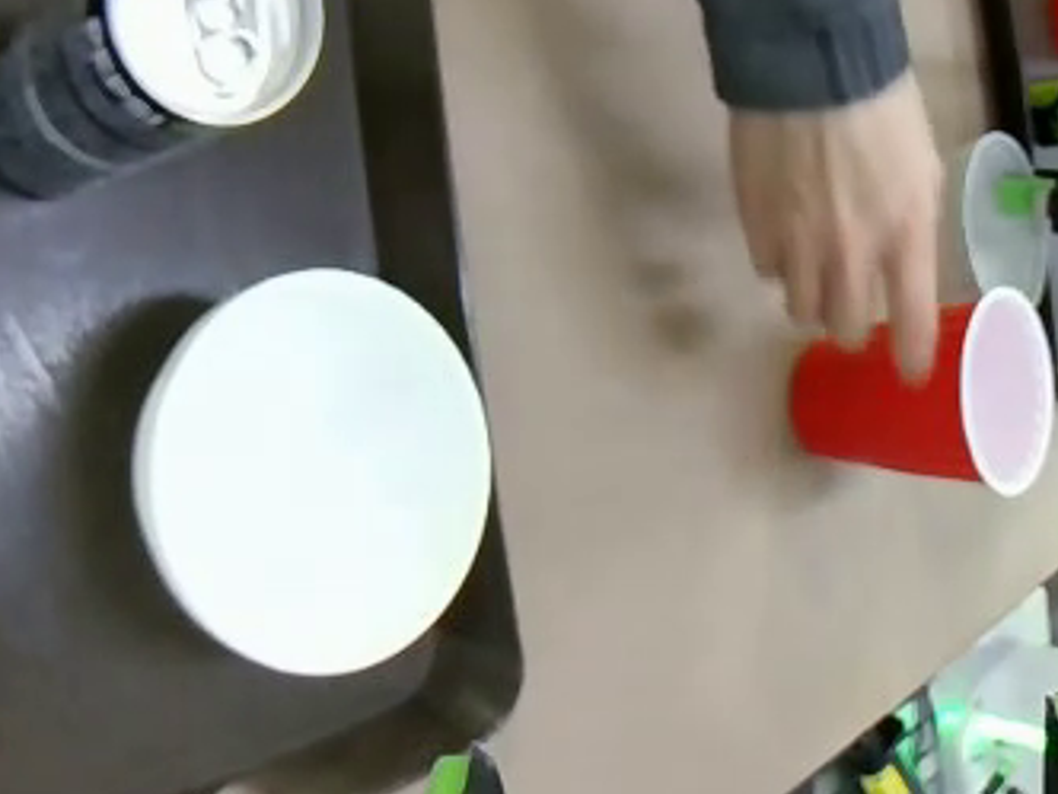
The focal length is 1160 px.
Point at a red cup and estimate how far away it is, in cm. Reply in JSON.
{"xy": [973, 422], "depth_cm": 52.9}
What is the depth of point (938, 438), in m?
0.533
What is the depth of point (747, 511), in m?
0.573
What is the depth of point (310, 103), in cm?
39.0
